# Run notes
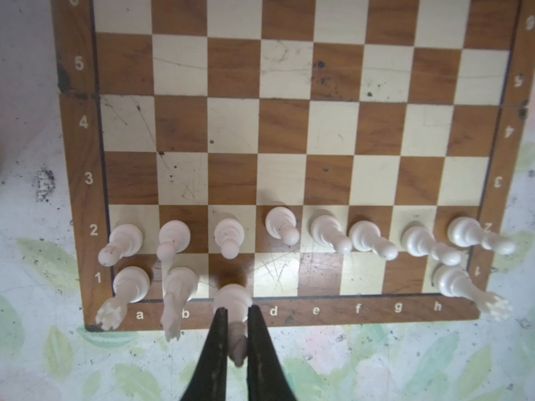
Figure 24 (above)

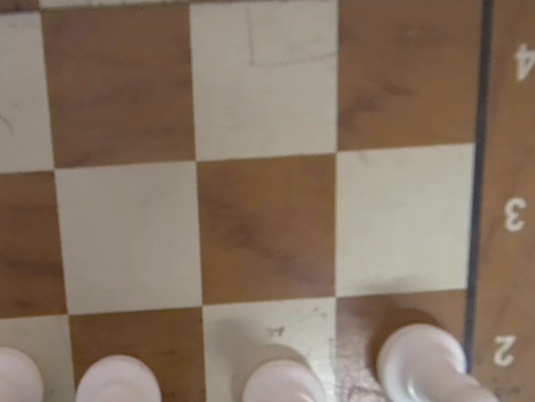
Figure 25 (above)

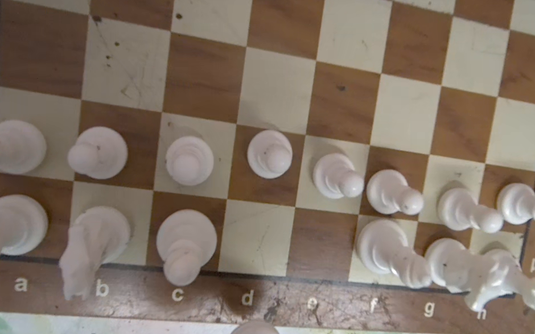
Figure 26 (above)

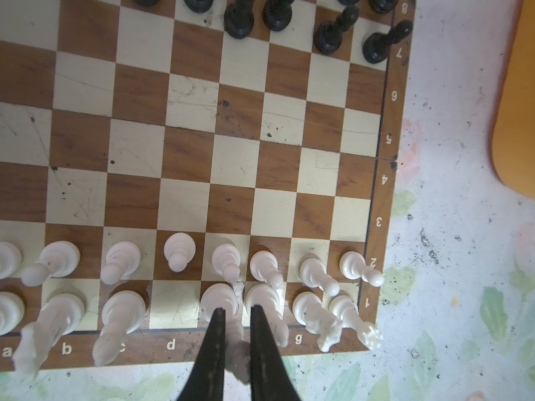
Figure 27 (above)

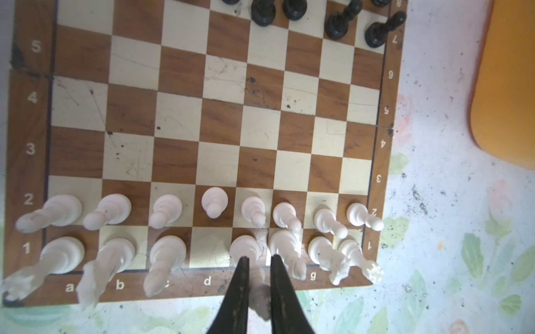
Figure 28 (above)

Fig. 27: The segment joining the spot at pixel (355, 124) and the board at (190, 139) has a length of 3.9 inches.
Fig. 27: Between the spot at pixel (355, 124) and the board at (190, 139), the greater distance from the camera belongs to the spot at pixel (355, 124).
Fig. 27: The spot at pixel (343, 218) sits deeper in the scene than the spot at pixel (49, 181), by 2.1 inches.
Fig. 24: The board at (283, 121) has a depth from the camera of 4.5 inches.
